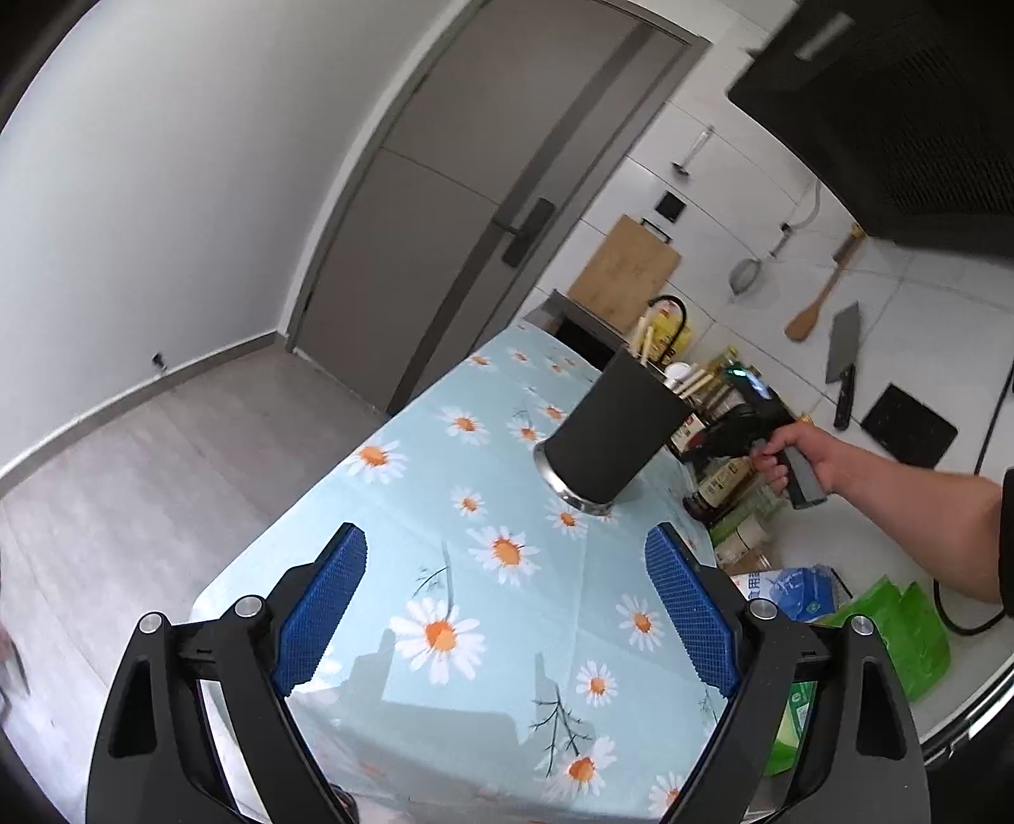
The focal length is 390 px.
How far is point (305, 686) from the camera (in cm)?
14.9
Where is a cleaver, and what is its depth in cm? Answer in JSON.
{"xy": [840, 355], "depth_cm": 52.4}
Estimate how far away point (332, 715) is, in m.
0.144
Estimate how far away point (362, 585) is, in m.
0.219
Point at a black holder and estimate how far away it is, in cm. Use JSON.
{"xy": [628, 416], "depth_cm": 38.3}
